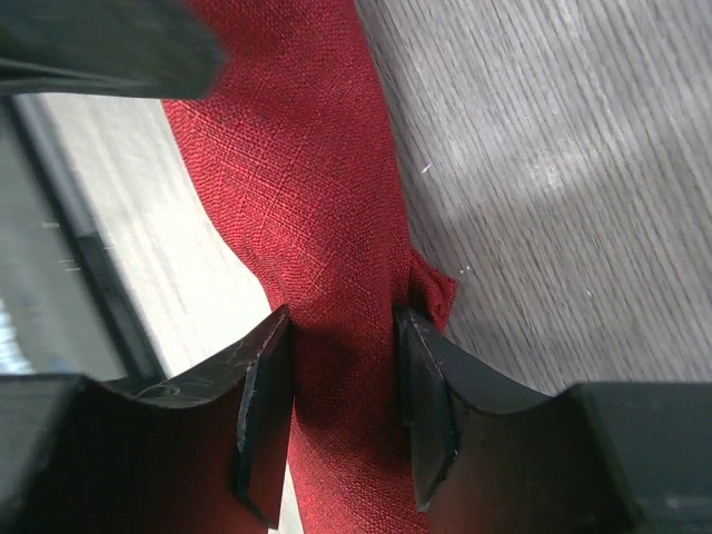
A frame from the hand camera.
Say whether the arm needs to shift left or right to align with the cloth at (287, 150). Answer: left
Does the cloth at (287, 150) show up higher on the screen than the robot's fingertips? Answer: yes
